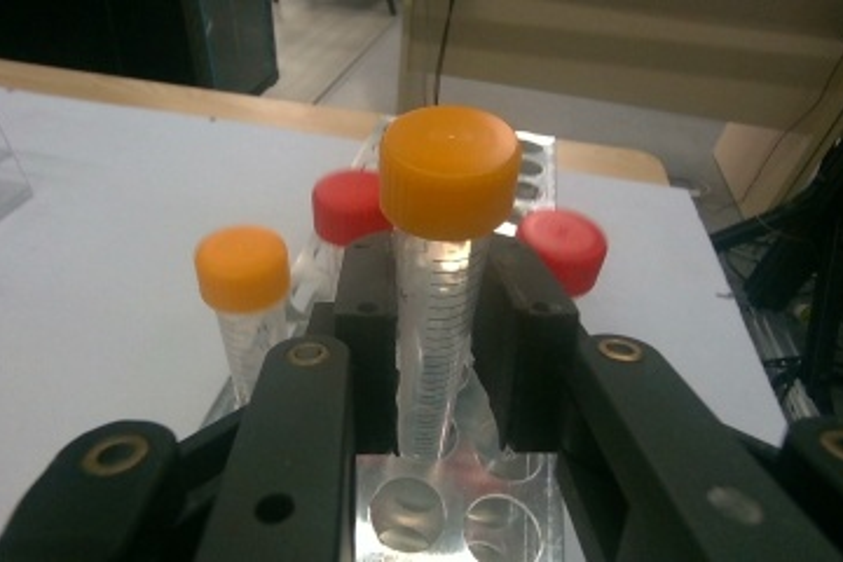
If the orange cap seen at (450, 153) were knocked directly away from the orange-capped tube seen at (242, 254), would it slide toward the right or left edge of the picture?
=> right
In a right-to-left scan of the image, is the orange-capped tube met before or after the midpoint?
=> after
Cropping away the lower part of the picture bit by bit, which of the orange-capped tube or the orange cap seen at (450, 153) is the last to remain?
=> the orange cap
